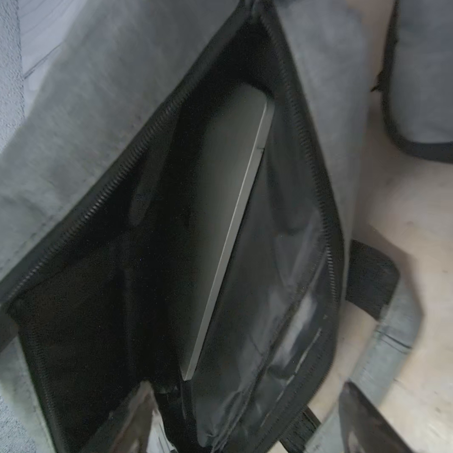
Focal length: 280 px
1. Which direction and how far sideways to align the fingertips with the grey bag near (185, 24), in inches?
Measured sideways from the fingers, the position of the grey bag near (185, 24) is 0.9 in to the left.
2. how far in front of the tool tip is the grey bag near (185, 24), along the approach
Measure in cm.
Only counting the approach direction, the grey bag near (185, 24) is forward of the fingertip plane by 5.0 cm.
